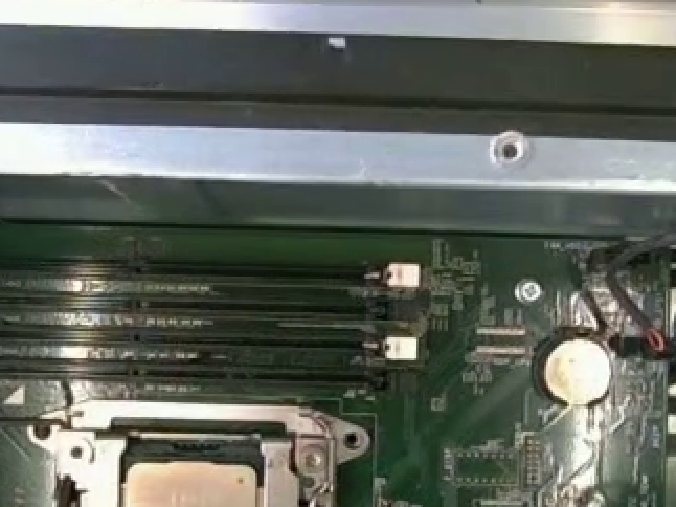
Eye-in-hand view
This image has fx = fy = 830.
Question: Report the depth value at the coin battery at column 574, row 367. Use cm. Leave out the unit.
Answer: 24.9

Question: the camera and pixel column 243, row 501 more than 10 centimeters apart? True or false?
Answer: True.

Question: Let me know the depth of pixel column 214, row 252. Use cm. Leave out the unit.
Answer: 25.3

Question: Can you estimate how far pixel column 582, row 17 is from pixel column 214, row 252, in cm? Leave out the unit.
Answer: 14.9

Question: At what distance from the camera does pixel column 543, row 495 appear, in cm? Leave out the unit.
Answer: 25.2

Question: Could you work out the distance between the coin battery at column 574, row 367 and pixel column 543, row 495, in cm? Leave out the unit.
Answer: 4.1

Question: Tell me how far into the scene pixel column 582, row 17 sits, measured from the camera. Use cm. Leave out the unit.
Answer: 28.8

Question: Pixel column 51, row 497 — depth, in cm? Leave out the unit.
Answer: 24.7

